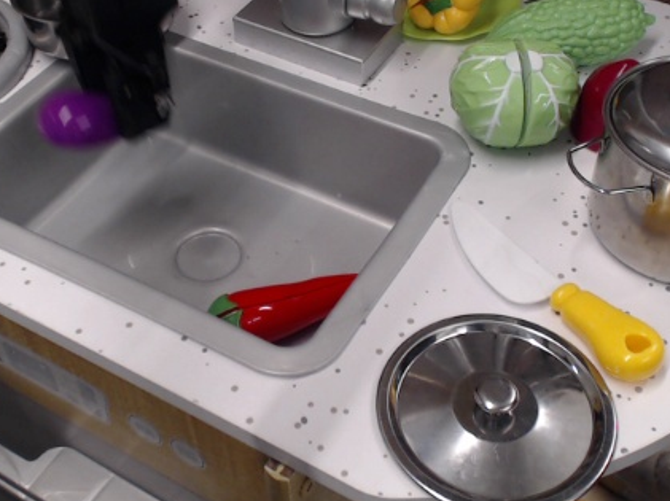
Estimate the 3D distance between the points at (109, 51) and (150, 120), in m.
0.04
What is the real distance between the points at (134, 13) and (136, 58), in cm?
3.1
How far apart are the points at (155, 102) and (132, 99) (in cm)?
1.8
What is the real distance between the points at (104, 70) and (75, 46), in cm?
2.5
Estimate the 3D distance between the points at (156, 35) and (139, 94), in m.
0.03
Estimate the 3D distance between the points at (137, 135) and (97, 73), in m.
0.05
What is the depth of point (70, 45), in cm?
50.9
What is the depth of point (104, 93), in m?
0.54
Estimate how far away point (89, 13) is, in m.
0.47
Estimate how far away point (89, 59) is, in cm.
52.1
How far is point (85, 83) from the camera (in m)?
0.53
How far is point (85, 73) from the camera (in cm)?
52.4
